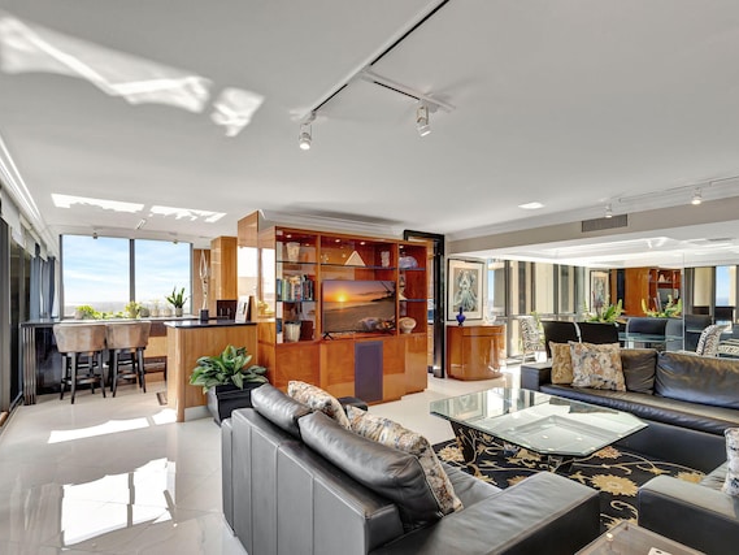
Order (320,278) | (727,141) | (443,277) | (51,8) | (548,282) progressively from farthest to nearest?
(548,282)
(443,277)
(320,278)
(727,141)
(51,8)

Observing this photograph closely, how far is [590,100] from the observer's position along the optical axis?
2.19 meters

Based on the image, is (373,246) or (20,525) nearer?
(20,525)

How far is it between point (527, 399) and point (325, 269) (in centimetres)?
281

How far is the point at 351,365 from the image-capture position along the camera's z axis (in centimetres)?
497

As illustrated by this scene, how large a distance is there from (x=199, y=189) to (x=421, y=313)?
3.41 m

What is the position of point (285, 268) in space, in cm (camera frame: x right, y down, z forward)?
(-103, -11, 480)

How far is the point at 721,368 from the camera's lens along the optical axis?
3.53 m

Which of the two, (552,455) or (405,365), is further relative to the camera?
(405,365)

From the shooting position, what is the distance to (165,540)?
219 centimetres

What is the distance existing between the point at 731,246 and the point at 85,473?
7.82m

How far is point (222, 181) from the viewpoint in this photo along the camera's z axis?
12.1 feet

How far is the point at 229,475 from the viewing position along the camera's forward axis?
225 centimetres

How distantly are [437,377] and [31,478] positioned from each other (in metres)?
5.33

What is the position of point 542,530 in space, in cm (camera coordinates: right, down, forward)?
(58, 86, 135)

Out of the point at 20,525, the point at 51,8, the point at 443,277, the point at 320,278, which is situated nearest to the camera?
the point at 51,8

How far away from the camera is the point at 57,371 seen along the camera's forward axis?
5.34 meters

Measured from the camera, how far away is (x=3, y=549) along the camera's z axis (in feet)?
6.85

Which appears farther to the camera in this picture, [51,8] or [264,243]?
[264,243]

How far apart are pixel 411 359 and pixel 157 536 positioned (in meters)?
3.80

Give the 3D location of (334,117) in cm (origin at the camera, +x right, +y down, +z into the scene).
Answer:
(-21, -96, 239)

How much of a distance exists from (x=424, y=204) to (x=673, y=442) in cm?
317

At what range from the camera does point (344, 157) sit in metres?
3.11
